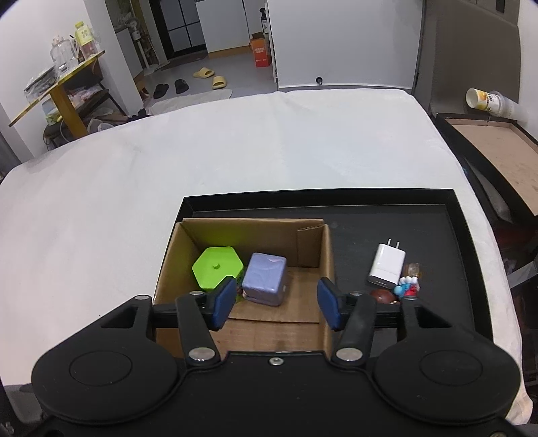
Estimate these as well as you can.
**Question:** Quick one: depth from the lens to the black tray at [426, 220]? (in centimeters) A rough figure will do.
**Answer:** 30

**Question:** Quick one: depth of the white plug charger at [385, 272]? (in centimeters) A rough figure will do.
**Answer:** 25

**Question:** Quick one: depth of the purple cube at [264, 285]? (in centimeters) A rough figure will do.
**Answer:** 23

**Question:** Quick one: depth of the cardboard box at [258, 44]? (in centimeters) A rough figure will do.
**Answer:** 157

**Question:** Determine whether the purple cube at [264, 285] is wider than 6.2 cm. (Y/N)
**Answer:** N

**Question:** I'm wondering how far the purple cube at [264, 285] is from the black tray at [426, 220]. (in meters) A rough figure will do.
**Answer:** 0.23

